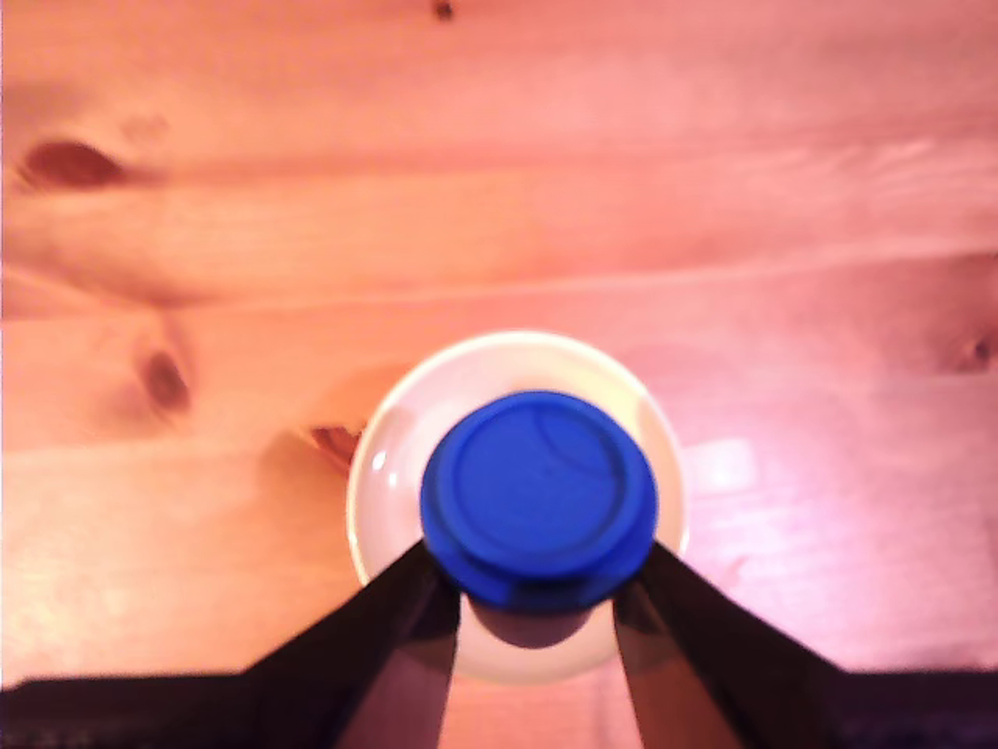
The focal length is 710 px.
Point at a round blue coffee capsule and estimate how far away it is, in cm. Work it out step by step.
Location: (541, 496)
Endpoints: (458, 585), (619, 424)
Apparent size = sqrt((619 - 458)^2 + (585 - 424)^2) = 228 px
Physical size ≈ 3.1 cm
Distance from the camera = focal length * physical size / apparent size = 710 * 3.1 / 228 = 9.7 cm
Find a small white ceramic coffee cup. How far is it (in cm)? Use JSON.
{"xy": [376, 470], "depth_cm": 17.5}
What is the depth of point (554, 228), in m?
0.26
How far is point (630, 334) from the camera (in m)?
0.26
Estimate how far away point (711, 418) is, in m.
0.25
